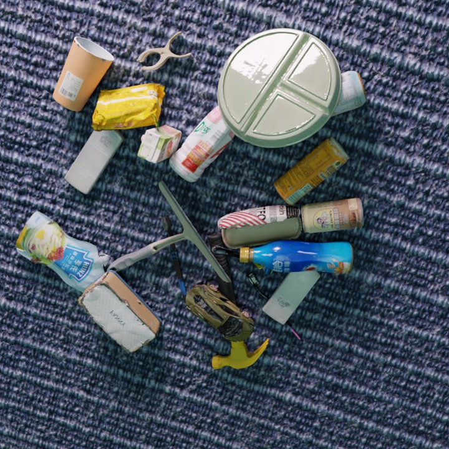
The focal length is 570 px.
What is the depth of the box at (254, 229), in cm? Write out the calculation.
Opposite edges: (220, 232), (301, 219)
Physical span ≈ 16.1 cm
Span in pixels = sqrt((301 - 220)^2 + (232 - 219)^2) = 82 px
Depth = focal length * physical span / span in pixels = 570 * 16.1 / 82 = 111.9 cm
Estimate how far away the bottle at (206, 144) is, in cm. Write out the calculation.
Opposite edges: (224, 120), (177, 174)
Physical span ≈ 13.6 cm
Span in pixels = sqrt((224 - 177)^2 + (174 - 120)^2) = 72 px
Depth = focal length * physical span / span in pixels = 570 * 13.6 / 72 = 107.7 cm
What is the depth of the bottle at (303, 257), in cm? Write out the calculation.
Opposite edges: (239, 256), (353, 258)
Physical span ≈ 22.4 cm
Span in pixels = sqrt((353 - 239)^2 + (258 - 256)^2) = 114 px
Depth = focal length * physical span / span in pixels = 570 * 22.4 / 114 = 112.0 cm
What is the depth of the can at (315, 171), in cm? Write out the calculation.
Opposite edges: (280, 196), (341, 146)
Physical span ≈ 15.1 cm
Span in pixels = sqrt((341 - 280)^2 + (196 - 146)^2) = 79 px
Depth = focal length * physical span / span in pixels = 570 * 15.1 / 79 = 108.9 cm
